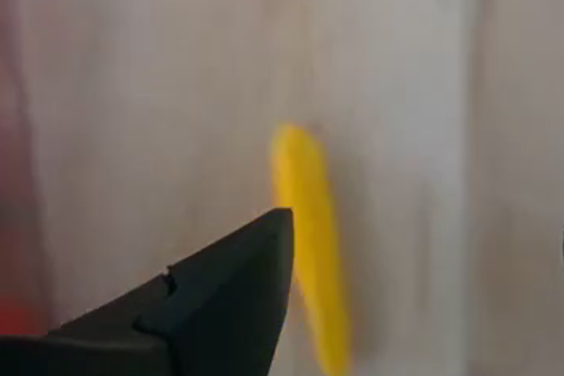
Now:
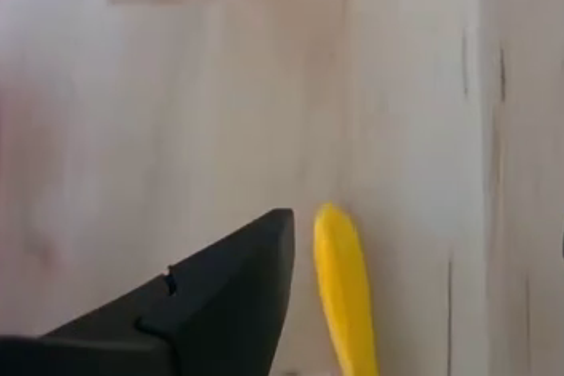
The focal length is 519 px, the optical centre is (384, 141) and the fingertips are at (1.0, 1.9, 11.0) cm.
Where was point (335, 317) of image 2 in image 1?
[299, 253]
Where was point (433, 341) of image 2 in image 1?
[404, 279]
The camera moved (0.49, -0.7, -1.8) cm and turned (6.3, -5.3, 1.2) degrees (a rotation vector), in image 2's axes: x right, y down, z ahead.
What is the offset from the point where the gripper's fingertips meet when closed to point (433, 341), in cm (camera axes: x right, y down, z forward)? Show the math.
Same point in image 1: (404, 279)
Lens distortion: small
With the camera's turn undone = (404, 279) rotated by (-6.3, 5.3, -1.2) degrees = (458, 343)
Disparity in x = 458 - 433 = 25 px
Pixels from centre = 458 - 384 = 74 px
Depth = (focal length * move right - pixels from centre * move ahead) / disparity = (519 * 0.49 - 74 * (-1.8)) / 25 = (254.31 - (-133.2)) / 25 = 387.51 / 25 = 15.5 cm
Right of the camera = (x - centre x) * depth / focal length = (433 - 384) * 15.5 / 519 = 1.5 cm
Down from the camera = (y - centre y) * depth / focal length = (341 - 141) * 15.5 / 519 = 6.0 cm
From the fingertips = (right, down, depth) - fingertips = (1.5, 6.0, 15.5) - (1.0, 1.9, 11.0) = (0.5, 4.1, 4.5) cm
Between the fingers? no
